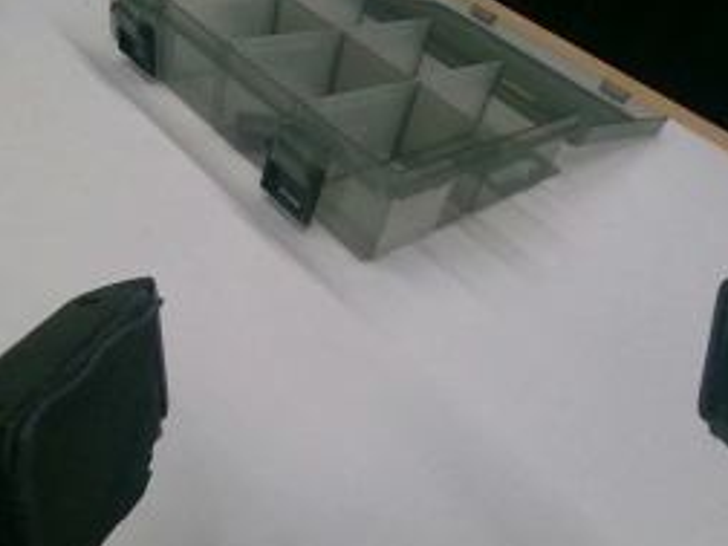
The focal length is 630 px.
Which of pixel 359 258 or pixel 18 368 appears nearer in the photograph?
pixel 18 368

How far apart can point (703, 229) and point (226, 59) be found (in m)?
0.251

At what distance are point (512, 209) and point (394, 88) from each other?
8.1 centimetres

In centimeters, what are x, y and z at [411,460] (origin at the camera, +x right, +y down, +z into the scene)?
(1.4, 5.4, 18.1)

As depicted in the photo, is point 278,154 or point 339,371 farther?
point 278,154

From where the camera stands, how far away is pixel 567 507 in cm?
18.1

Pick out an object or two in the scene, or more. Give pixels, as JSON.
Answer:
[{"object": "box", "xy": [374, 79]}]

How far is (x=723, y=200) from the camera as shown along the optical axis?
35.4cm

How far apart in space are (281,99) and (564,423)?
0.150 meters

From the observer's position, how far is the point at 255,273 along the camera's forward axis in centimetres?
21.9

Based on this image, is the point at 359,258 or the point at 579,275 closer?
the point at 359,258

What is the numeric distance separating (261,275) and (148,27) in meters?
0.134

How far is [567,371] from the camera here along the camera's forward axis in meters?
0.221

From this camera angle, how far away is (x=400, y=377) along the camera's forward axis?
20.2 cm

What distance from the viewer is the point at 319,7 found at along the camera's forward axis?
33.1cm

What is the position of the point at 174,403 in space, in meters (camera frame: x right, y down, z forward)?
(-0.052, 0.036, 0.176)

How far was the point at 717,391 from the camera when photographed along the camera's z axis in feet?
0.292

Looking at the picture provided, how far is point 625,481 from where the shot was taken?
0.193 meters
